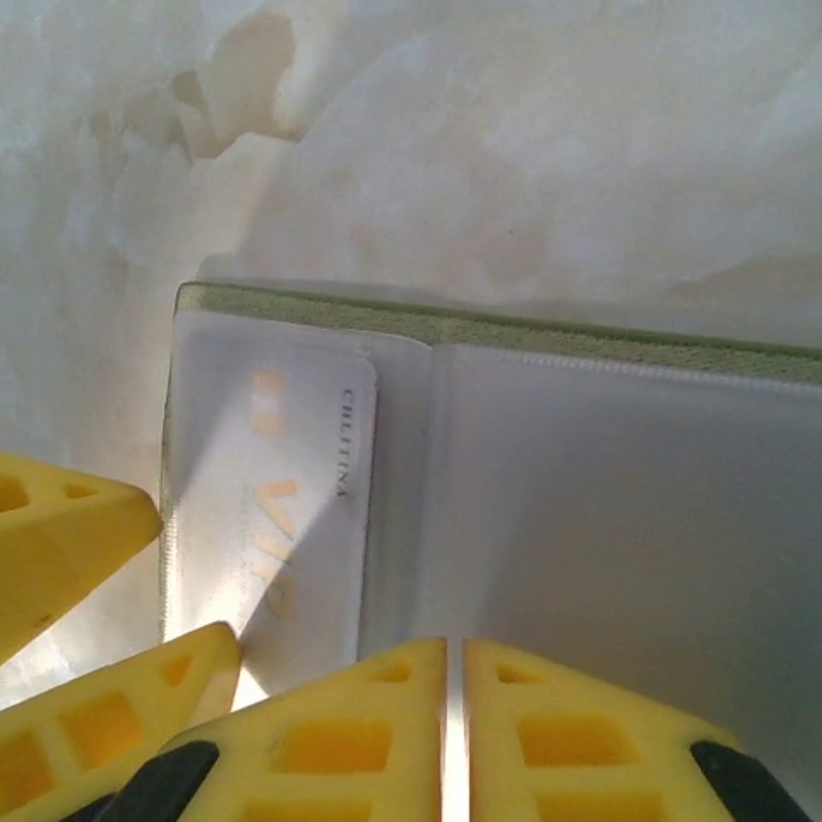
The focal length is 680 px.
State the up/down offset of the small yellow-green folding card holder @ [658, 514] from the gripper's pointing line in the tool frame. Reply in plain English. Around 0.8 inches up, I think.
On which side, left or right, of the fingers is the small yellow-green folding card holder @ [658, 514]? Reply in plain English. The answer is right.
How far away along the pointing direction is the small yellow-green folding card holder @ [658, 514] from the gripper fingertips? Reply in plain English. Close to 0.3 inches.
